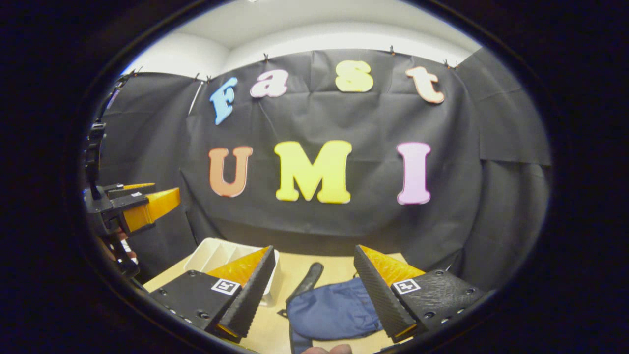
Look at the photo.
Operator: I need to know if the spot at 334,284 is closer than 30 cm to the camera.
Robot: No
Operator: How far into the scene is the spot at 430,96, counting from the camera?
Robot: About 51.9 cm
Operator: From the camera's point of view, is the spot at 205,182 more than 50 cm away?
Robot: Yes
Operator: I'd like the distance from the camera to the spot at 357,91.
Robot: About 65.2 cm
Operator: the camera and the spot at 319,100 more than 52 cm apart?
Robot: Yes
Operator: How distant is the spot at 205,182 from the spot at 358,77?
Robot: About 110.9 cm
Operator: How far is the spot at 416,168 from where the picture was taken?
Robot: About 59.1 cm
